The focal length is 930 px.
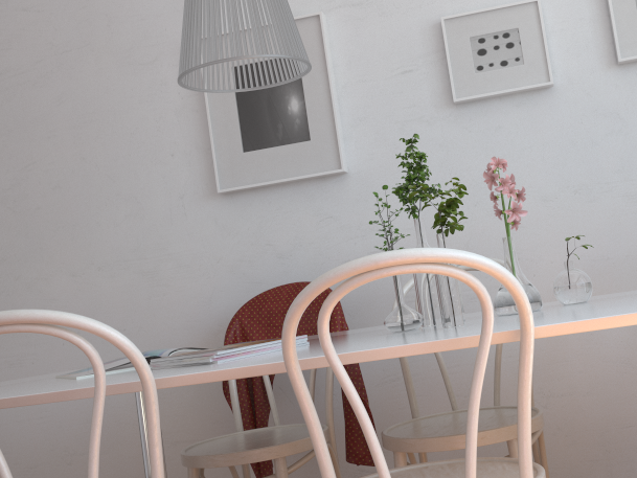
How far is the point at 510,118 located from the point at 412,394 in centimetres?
94

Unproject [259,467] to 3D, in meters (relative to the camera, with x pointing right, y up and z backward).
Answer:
(-0.17, -0.69, -2.83)

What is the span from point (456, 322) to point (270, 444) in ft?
2.81

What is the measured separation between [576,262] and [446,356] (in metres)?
0.50

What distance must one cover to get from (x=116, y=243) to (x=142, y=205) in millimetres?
157

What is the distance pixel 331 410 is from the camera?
260 cm

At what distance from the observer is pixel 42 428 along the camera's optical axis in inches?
128

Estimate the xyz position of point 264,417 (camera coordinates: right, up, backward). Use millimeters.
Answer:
(-163, -542, -2850)

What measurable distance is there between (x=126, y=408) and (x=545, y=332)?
6.63ft

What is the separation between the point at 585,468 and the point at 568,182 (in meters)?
0.87

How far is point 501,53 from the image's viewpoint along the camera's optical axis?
282 cm

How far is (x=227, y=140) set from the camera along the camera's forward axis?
305 centimetres

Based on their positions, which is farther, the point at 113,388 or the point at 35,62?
the point at 35,62

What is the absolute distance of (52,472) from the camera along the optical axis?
127 inches

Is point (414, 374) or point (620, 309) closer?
point (620, 309)

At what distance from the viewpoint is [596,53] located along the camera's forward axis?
279 cm

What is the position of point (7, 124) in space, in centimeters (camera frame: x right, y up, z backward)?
(-108, 40, -331)

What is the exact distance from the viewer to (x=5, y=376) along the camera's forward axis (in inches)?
129

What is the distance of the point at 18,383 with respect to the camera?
2263 mm

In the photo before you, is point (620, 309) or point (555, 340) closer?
point (620, 309)

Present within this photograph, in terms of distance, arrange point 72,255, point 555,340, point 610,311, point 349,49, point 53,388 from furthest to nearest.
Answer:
point 72,255, point 349,49, point 555,340, point 53,388, point 610,311

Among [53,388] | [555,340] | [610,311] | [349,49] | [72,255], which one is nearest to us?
[610,311]

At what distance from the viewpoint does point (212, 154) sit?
120 inches
